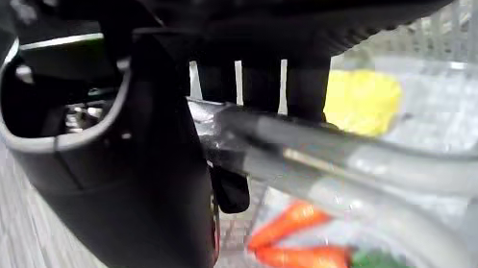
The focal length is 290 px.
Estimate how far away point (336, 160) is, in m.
0.09
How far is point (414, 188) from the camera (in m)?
0.08
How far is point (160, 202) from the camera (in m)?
0.07
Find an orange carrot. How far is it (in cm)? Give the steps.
Pixel: (324, 264)
Endpoints: (265, 264), (348, 264)
Size in pixels = 348 - 265 = 83 px
Real size ≈ 9.4 cm
Depth = focal length × real size / size in pixels = 290 × 9.4 / 83 = 32.8 cm
